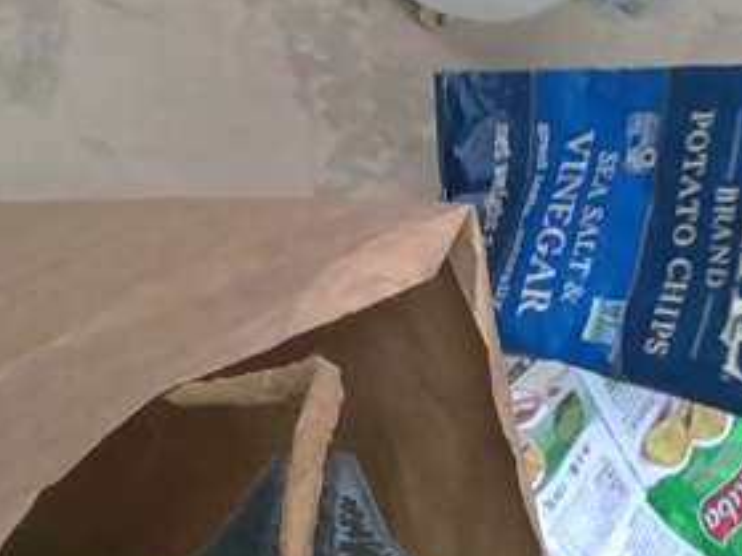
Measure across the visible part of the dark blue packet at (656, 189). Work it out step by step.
Real span ≈ 13.6 cm
Endpoints: (633, 381), (672, 69)
Span in pixels = √((672 − 633)² + (381 − 69)²) = 314 px
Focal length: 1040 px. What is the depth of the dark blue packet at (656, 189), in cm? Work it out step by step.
Distance from the camera = focal length × real span ÷ span in pixels = 1040 × 13.6 ÷ 314 = 45.0 cm
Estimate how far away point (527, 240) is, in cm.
49.6
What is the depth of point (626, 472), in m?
0.633
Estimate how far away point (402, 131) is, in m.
0.621
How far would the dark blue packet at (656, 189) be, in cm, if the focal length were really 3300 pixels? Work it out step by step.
Distance from the camera = focal length × real span ÷ span in pixels = 3300 × 13.6 ÷ 314 = 142.9 cm
